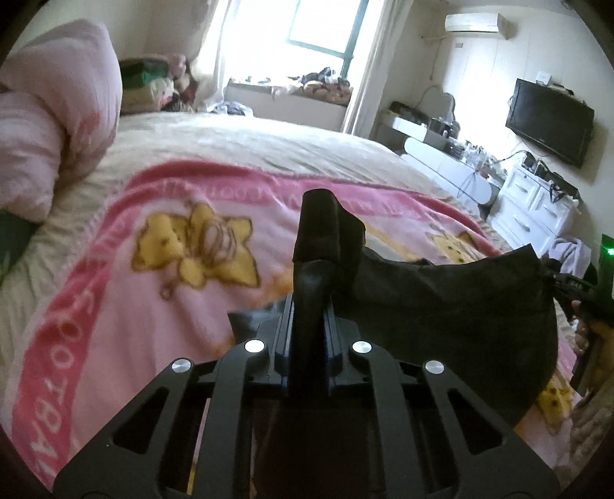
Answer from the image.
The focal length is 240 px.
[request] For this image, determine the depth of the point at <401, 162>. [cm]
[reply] about 117.6 centimetres
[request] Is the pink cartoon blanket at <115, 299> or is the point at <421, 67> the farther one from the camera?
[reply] the point at <421, 67>
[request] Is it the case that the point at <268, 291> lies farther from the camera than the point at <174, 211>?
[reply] nope
